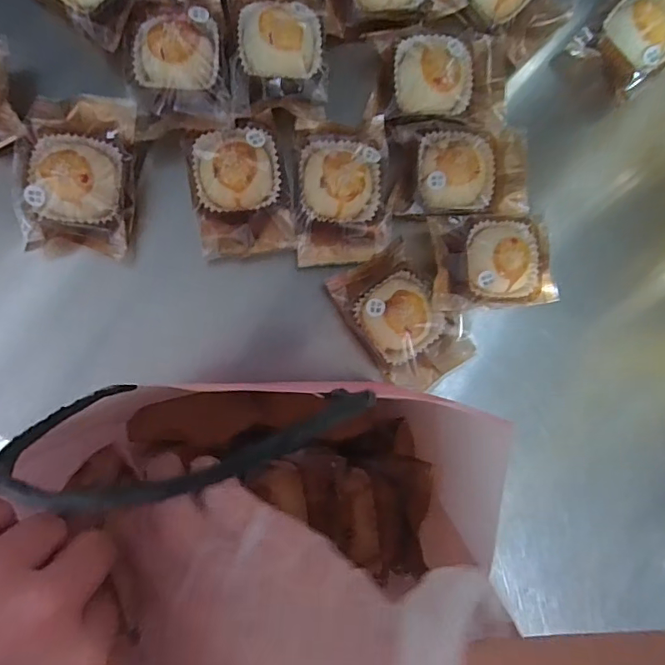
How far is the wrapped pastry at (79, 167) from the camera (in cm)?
39.2
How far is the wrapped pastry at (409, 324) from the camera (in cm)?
41.0
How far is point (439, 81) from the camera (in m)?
0.402
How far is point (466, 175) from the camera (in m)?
0.401
